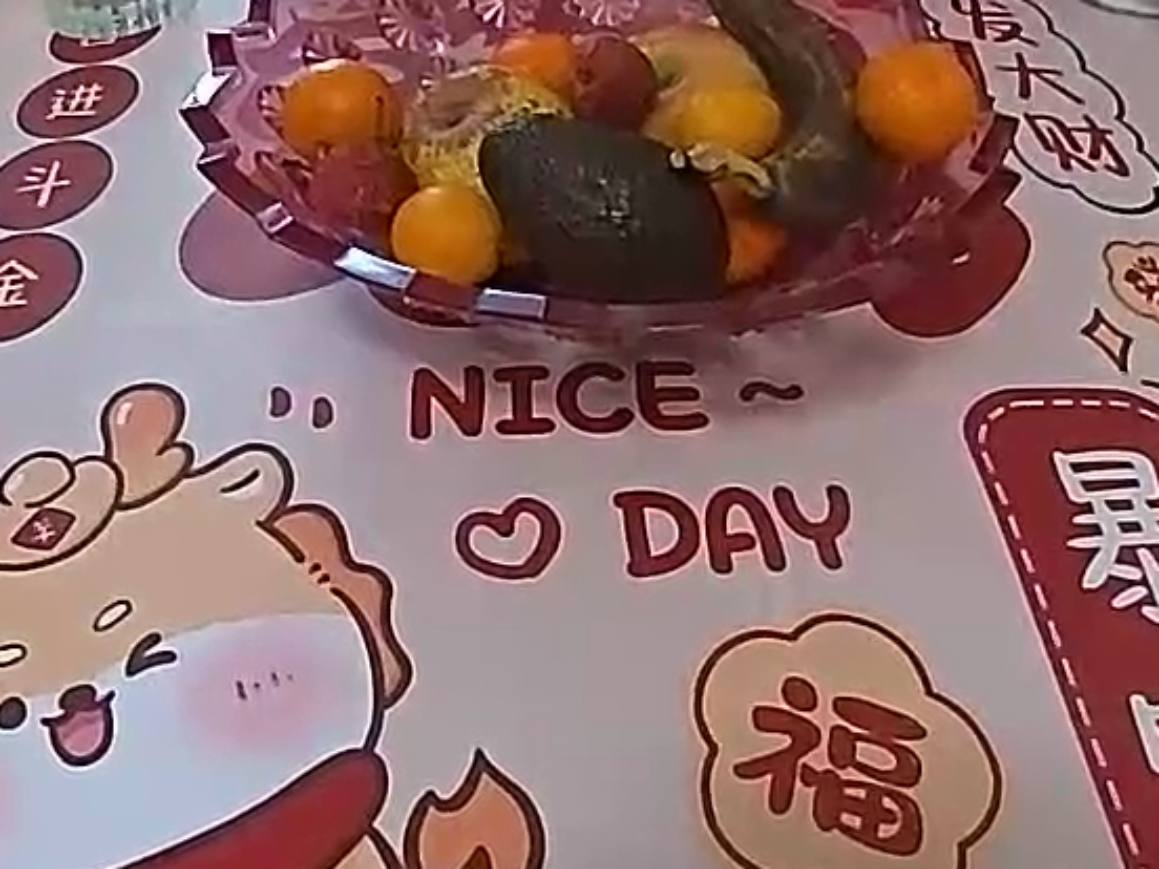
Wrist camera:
direction to move the bowl at (416, 5) to reach the avocado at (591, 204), left or right: right
Along the image's vertical axis, the bowl at (416, 5) is displaced from the avocado in this direction: up.
